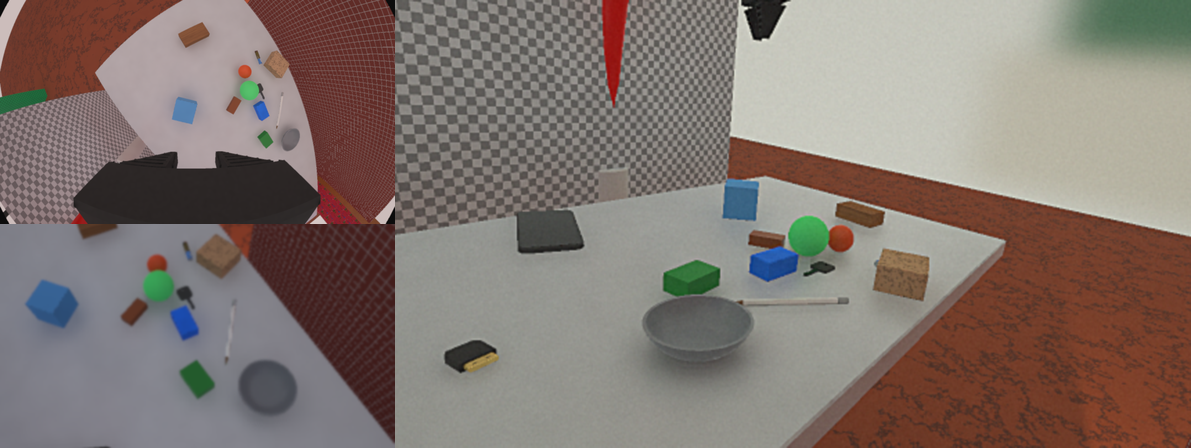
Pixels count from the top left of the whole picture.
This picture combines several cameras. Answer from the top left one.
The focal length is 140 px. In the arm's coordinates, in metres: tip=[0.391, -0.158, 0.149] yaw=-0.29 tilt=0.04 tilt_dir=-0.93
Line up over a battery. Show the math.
Battery: at (258, 57)
Spot straight below the gripper: (193, 109)
Gap right in the image ≈ 0.202 m
Gap up in the image ≈ 0.152 m
Image right, in the arm's axes = (cos(yaw), sin(yaw)) = (cos(-0.29), sin(-0.29)) = (0.958, -0.286)
Image up, in the arm's axes = (-sin(yaw), cos(yaw)) = (0.286, 0.958)
Move = gap right × image right + gap up × image up = 0.202 × (0.958, -0.286) + 0.152 × (0.286, 0.958) = (0.237, 0.088) m
New position = tip + move = (0.391, -0.158) + (0.237, 0.088) = (0.628, -0.070) m
Length of the move = √(0.237² + 0.088²) = 0.253 m
Lined up before the move (within 0.02 m)? 0.253 ≥ 0.02, so no
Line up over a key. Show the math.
Key: at (261, 90)
Spot straight below the gripper: (193, 109)
Gap right in the image ≈ 0.216 m
Gap up in the image ≈ 0.048 m
Image right, in the arm's axes = (cos(yaw), sin(yaw)) = (cos(-0.29), sin(-0.29)) = (0.958, -0.286)
Image up, in the arm's axes = (-sin(yaw), cos(yaw)) = (0.286, 0.958)
Move = gap right × image right + gap up × image up = 0.216 × (0.958, -0.286) + 0.048 × (0.286, 0.958) = (0.221, -0.016) m
New position = tip + move = (0.391, -0.158) + (0.221, -0.016) = (0.612, -0.174) m
Length of the move = √(0.221² + (-0.016)²) = 0.222 m
Lined up before the move (within 0.02 m)? 0.222 ≥ 0.02, so no
